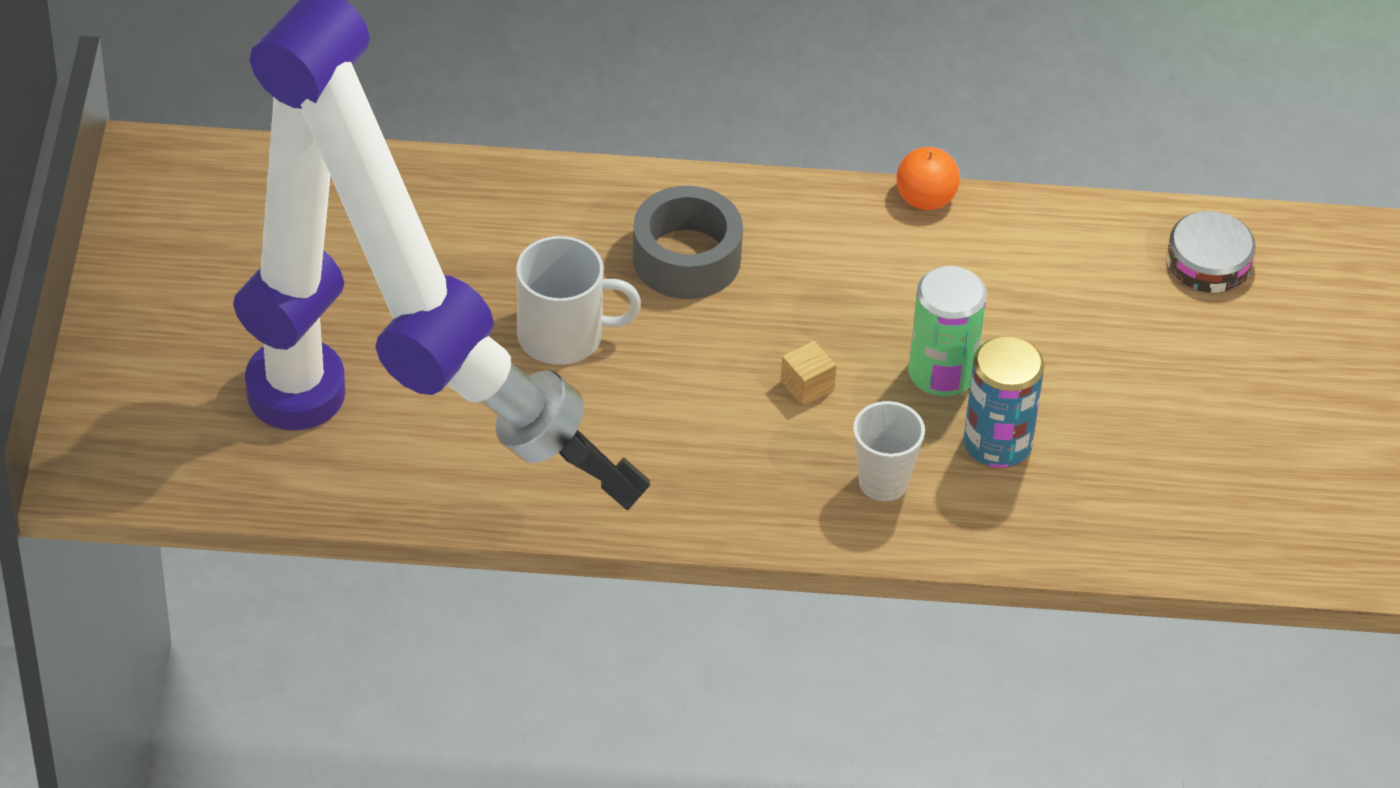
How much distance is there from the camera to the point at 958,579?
369.6cm

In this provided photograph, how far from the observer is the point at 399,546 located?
145.79 inches

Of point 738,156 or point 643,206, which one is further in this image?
point 738,156

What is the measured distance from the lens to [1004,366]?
3704 mm

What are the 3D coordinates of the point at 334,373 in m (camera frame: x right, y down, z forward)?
(-0.346, -0.019, 3.788)

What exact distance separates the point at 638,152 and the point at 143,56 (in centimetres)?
68.4

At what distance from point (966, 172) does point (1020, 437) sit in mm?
1559

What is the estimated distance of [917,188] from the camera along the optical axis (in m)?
3.96

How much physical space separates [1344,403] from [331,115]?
1.06 meters

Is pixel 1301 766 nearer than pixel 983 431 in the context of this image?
No

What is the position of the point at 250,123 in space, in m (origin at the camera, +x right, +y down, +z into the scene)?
(-0.595, -0.358, 5.290)

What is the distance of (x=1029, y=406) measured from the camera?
3720 mm

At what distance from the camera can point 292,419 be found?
3.77 metres

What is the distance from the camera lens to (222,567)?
15.790 feet

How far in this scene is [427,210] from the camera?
13.037ft

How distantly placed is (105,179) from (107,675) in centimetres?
59.7

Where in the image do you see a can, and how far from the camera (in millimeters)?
[1210, 251], 3923 millimeters

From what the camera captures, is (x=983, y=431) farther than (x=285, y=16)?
Yes
